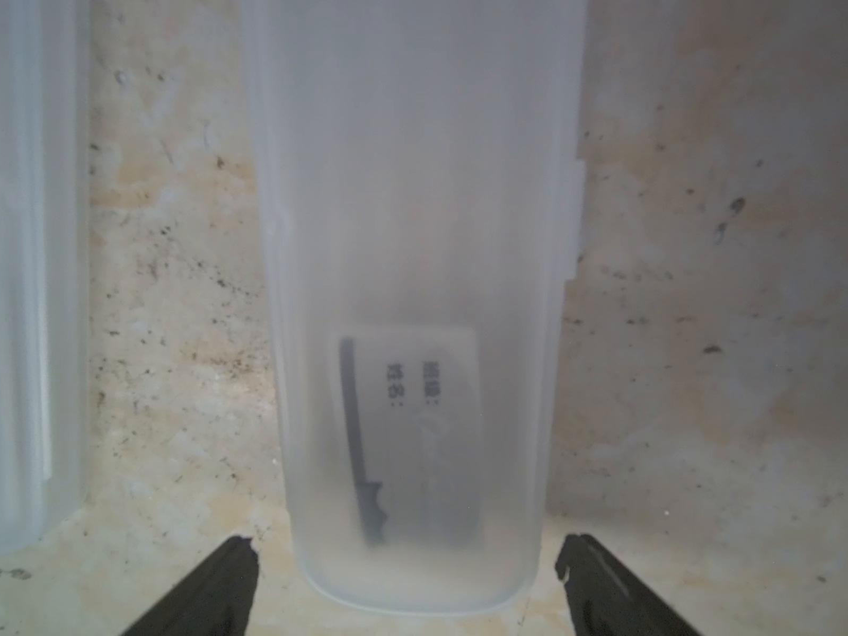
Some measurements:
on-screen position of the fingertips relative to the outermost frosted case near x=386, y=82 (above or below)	Below.
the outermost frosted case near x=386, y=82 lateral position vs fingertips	0.7 centimeters left.
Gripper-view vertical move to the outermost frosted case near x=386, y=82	Up.
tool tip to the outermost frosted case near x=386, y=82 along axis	4.6 centimeters.
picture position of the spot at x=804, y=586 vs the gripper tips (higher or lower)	Lower.
